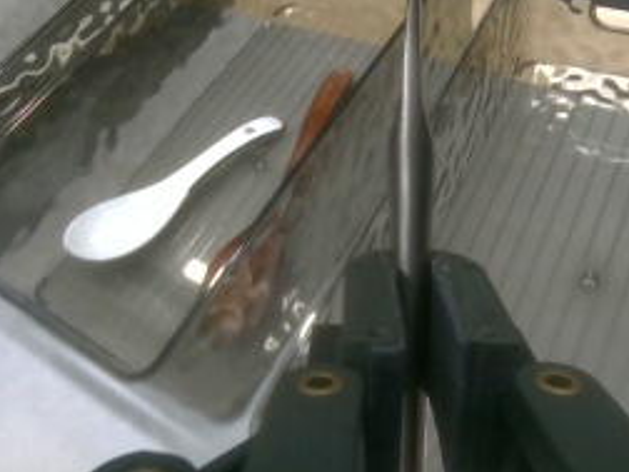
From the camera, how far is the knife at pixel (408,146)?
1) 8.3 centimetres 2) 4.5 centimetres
1

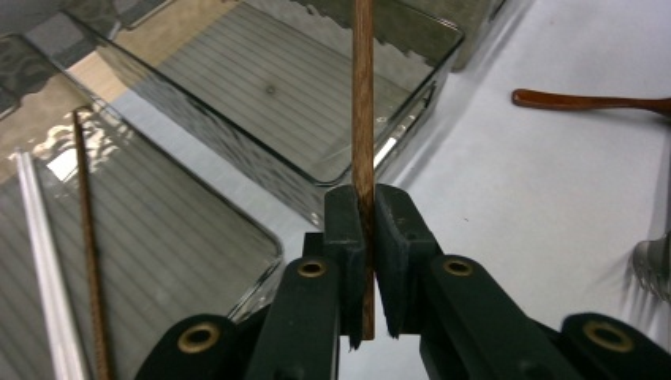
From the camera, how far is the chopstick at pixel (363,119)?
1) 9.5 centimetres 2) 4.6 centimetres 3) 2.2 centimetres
1

